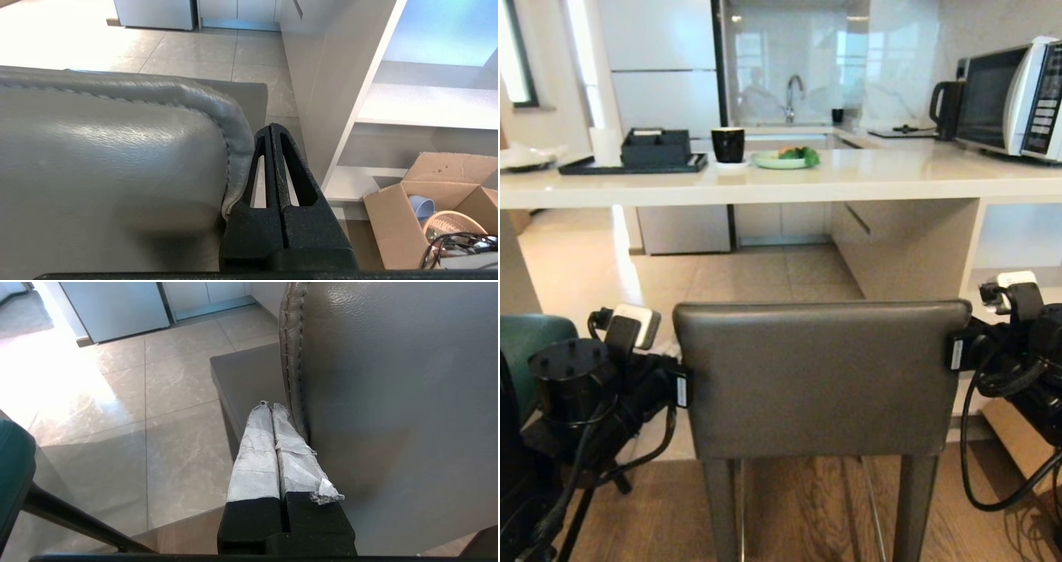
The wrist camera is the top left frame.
Which object has the greater depth, the cardboard box near (393, 217) or point (295, 83)?
point (295, 83)

How far off is point (275, 92) from whoever took this picture? Measure in meters.
1.60

How far away does point (427, 76) sit from the point where this was shot? Measure in meters.
0.85

How much distance separates the camera from point (81, 45)? Measure in meters.
1.89

How far off is point (458, 219) from whoever took this picture? Measure in meters.
0.77

Camera-to-point (217, 38) range? Measure in meters.
2.13

